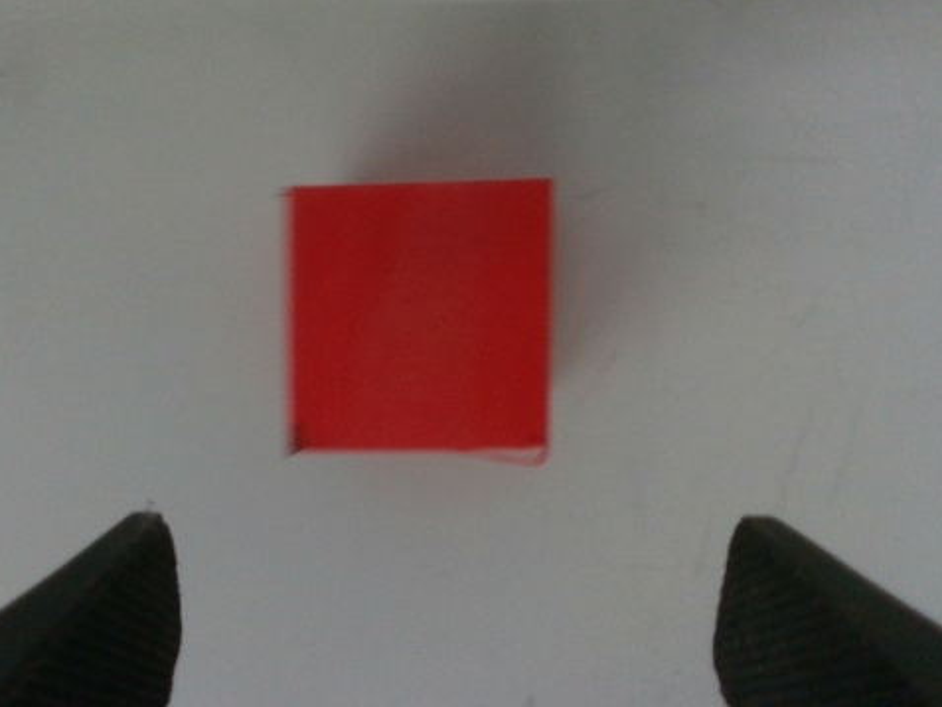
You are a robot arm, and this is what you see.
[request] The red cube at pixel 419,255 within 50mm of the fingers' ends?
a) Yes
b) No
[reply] b)
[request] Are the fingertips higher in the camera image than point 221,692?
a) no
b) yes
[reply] b)
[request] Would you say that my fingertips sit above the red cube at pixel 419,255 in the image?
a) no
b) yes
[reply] a)
